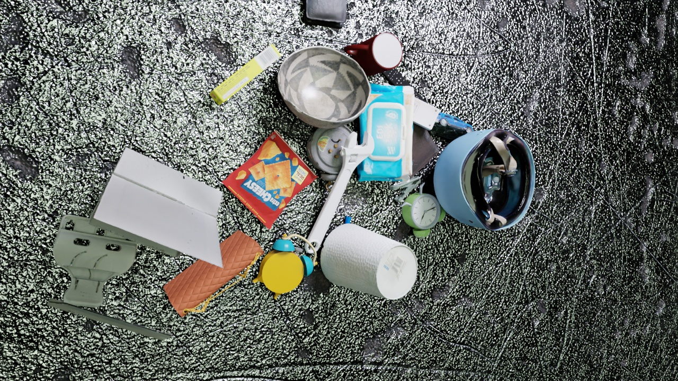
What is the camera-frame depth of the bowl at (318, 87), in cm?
94.5
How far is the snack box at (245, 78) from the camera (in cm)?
90.8
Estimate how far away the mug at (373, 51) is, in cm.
99.2
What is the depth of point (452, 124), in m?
1.08
